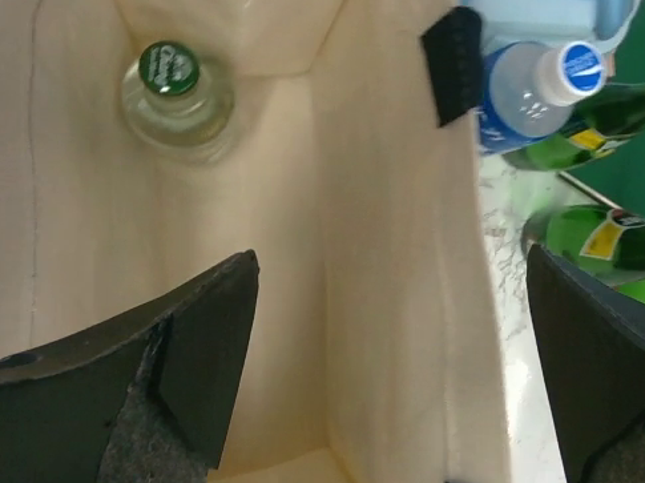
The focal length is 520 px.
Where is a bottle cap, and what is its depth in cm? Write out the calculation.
Location: (168, 67)
Opposite edges: (138, 69), (198, 69)
Span in pixels = 198 − 138 = 60 px
Actual span ≈ 2.6 cm
Distance from the camera = focal length × actual span / span in pixels = 520 × 2.6 / 60 = 22.5 cm
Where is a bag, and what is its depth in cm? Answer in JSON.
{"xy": [371, 403], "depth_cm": 30.2}
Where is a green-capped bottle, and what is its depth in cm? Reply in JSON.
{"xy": [615, 116], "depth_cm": 35.6}
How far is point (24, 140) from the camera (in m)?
0.162
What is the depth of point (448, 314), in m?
0.211
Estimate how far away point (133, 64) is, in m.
0.276
